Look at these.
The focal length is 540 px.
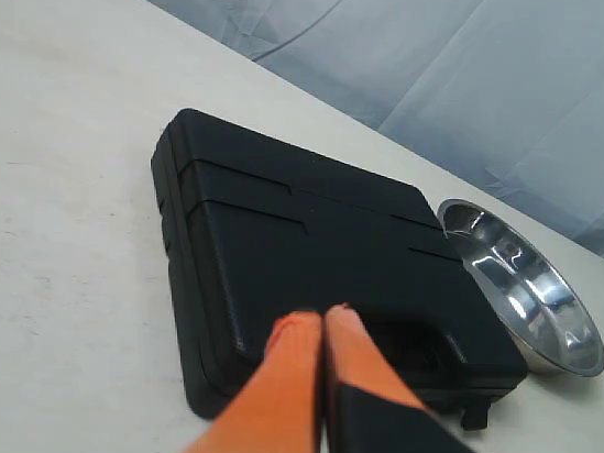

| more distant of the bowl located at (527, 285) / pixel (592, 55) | Pixel (592, 55). |
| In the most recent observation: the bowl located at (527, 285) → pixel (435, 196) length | 161 mm. |
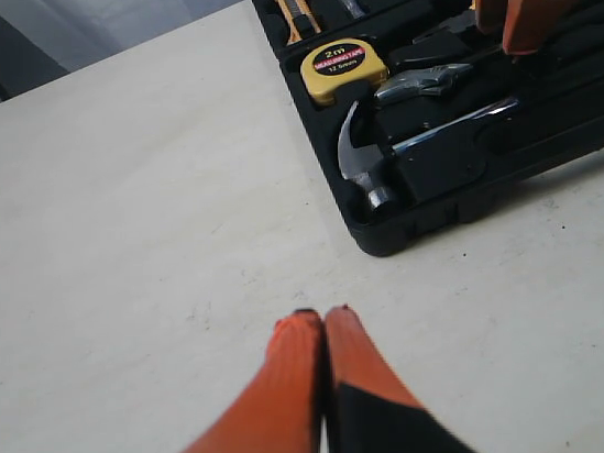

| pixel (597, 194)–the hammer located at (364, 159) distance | 130 mm. |
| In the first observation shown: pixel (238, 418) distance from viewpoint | 77 mm. |
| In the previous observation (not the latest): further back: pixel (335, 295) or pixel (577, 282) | Pixel (577, 282). |
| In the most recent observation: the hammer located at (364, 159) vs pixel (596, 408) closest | Pixel (596, 408). |
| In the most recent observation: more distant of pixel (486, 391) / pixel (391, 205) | Pixel (391, 205). |
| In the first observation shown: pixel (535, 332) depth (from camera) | 620 mm. |
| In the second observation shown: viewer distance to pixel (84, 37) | 706 mm. |
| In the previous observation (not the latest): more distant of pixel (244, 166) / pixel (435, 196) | Pixel (435, 196). |
